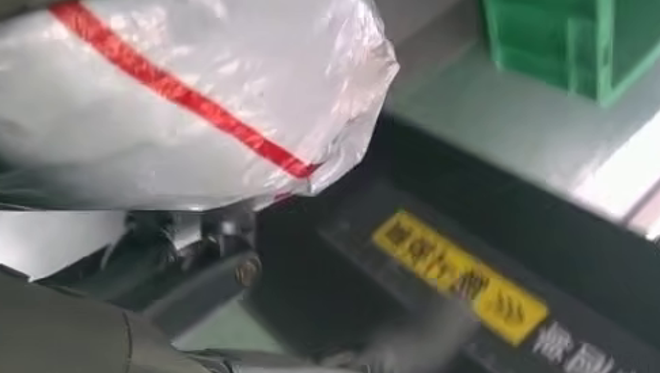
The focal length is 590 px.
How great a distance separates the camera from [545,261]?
0.275 metres

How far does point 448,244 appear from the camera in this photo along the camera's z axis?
11.67 inches

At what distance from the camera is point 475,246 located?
0.292 metres

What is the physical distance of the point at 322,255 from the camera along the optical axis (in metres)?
0.313

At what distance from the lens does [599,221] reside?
283mm

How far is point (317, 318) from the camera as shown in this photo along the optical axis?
0.937ft

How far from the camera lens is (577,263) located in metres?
0.269

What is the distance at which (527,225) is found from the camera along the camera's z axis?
0.293 metres
